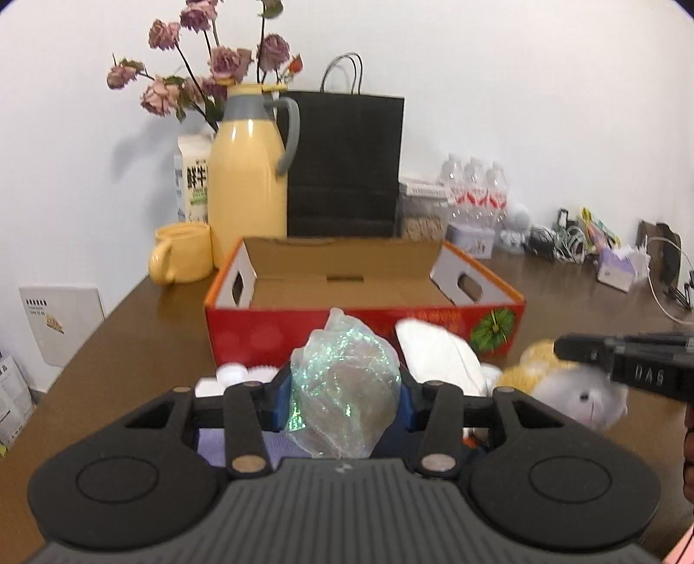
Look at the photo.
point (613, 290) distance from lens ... 23.0 in
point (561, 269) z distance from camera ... 27.1 in
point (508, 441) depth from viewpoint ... 2.5 in
